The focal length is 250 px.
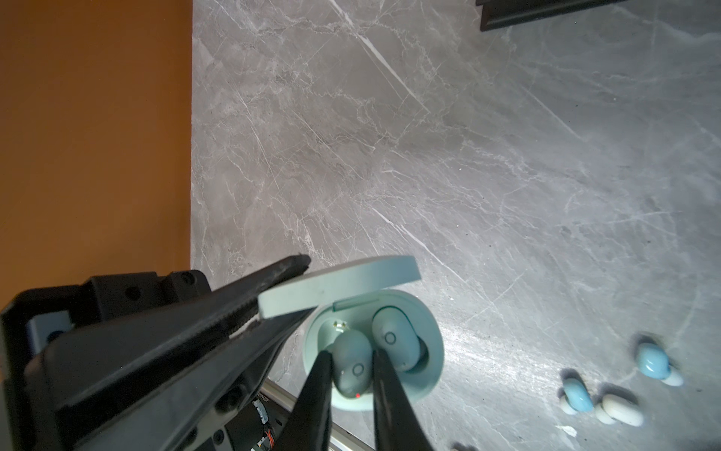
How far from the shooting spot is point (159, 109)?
52.5 centimetres

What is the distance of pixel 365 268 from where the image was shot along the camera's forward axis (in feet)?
0.24

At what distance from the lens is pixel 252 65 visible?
41.3 cm

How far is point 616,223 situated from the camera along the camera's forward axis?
0.628ft

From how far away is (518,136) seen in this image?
22.3 cm

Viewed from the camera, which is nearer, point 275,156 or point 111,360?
point 111,360

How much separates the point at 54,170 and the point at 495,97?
651 mm

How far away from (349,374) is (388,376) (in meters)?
0.01

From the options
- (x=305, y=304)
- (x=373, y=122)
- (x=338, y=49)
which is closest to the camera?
(x=305, y=304)

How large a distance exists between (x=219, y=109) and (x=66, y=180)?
274 mm

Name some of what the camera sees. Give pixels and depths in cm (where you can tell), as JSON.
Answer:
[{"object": "blue earbuds", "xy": [653, 361]}, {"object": "seated mint earbud", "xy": [393, 339], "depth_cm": 9.1}, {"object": "tilted mint earbud", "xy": [353, 368], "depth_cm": 8.7}, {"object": "lid", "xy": [339, 285], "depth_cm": 7.3}, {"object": "open mint charging case", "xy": [436, 363], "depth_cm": 9.3}]

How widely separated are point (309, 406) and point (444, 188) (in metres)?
0.23

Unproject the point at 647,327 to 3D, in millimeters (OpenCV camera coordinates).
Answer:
(216, 75, 185)

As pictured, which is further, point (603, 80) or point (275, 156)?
point (275, 156)

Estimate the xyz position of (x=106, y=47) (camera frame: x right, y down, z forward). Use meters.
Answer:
(-0.443, -0.287, 0.455)

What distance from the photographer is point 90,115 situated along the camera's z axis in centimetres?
44.6

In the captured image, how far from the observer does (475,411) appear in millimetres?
249

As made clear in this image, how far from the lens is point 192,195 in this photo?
53.0 cm
